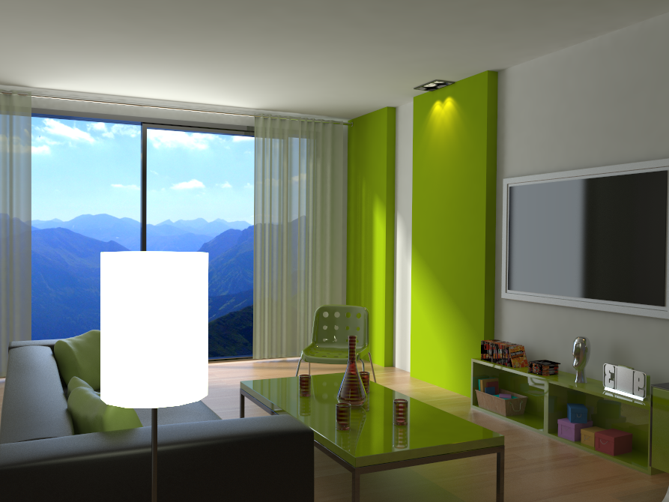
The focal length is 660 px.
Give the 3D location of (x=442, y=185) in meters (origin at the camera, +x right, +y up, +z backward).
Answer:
(0.94, 0.57, -5.81)

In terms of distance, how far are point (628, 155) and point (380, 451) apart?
8.26 ft

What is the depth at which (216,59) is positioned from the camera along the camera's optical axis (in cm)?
501

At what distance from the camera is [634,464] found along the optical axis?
3.79 metres

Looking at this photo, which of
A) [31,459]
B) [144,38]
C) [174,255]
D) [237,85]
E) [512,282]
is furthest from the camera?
[237,85]

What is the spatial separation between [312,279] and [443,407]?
252 centimetres

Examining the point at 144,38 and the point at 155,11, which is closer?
the point at 155,11

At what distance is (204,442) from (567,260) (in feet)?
10.5

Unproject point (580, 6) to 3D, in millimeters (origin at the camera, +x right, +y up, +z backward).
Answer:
(1409, 1403, -3818)

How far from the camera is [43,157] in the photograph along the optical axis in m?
11.8

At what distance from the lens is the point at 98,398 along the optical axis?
2422mm

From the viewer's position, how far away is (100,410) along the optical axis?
2312mm

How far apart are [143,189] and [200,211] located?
20.7 feet

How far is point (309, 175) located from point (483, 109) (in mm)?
2431

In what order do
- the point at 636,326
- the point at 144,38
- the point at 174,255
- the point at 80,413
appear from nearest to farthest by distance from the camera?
the point at 174,255 → the point at 80,413 → the point at 636,326 → the point at 144,38

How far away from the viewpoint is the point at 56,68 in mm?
5317

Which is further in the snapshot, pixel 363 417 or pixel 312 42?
pixel 312 42

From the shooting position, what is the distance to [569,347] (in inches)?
181

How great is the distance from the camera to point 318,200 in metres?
7.24

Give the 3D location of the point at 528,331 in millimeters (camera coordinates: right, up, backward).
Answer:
(1451, -602, -4968)

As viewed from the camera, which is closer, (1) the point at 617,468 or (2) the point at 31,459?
(2) the point at 31,459

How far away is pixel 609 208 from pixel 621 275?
433mm

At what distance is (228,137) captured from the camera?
12934 mm
